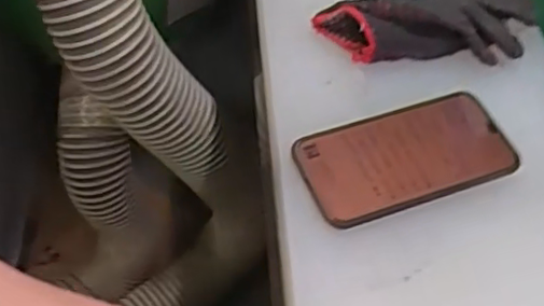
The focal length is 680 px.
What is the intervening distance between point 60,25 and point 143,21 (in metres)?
0.091

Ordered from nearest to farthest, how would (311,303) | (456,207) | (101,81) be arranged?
(311,303) → (456,207) → (101,81)

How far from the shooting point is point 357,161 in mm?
518

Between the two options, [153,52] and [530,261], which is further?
[153,52]

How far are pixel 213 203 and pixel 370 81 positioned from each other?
707 millimetres

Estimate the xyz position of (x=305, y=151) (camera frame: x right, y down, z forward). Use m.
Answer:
(0.024, -0.002, 0.514)

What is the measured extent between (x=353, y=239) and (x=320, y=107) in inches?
4.27

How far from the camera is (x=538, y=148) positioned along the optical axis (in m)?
0.578

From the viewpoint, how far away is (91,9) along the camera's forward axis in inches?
27.01

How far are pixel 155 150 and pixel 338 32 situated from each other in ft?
1.201

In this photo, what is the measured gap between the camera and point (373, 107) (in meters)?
0.550

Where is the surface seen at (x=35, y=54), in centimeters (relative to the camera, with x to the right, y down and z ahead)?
(-36.7, -15.2, 101.4)

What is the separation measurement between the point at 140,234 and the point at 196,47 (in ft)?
1.084

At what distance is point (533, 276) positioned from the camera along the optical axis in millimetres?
496

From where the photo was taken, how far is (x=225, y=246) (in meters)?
1.244

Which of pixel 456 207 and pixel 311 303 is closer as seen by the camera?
pixel 311 303

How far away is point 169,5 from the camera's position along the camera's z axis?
0.988 m

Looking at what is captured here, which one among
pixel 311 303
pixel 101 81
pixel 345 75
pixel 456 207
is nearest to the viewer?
pixel 311 303

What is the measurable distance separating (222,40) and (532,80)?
0.587m

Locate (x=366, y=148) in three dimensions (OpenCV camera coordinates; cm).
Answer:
(6.9, -0.4, 52.6)

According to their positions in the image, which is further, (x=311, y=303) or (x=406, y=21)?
(x=406, y=21)

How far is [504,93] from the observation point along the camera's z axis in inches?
23.45

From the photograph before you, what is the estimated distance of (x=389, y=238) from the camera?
0.493m
